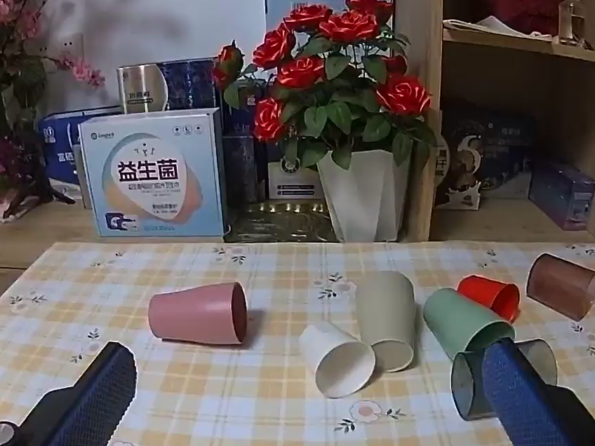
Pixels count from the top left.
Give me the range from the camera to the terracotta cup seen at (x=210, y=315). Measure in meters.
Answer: Seen from the camera, the terracotta cup seen at (x=210, y=315) lies at a depth of 0.45 m.
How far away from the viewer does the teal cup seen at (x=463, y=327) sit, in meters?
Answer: The camera sees the teal cup seen at (x=463, y=327) at a depth of 0.41 m.
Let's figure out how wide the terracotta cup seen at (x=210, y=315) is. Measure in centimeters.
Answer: The true width of the terracotta cup seen at (x=210, y=315) is 6 cm.
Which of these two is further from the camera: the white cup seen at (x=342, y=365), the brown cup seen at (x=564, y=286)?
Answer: Of the white cup seen at (x=342, y=365) and the brown cup seen at (x=564, y=286), the more distant from the viewpoint is the brown cup.
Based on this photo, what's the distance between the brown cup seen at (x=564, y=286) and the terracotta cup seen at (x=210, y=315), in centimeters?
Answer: Measured in 3D, the distance from the brown cup seen at (x=564, y=286) to the terracotta cup seen at (x=210, y=315) is 45 cm.
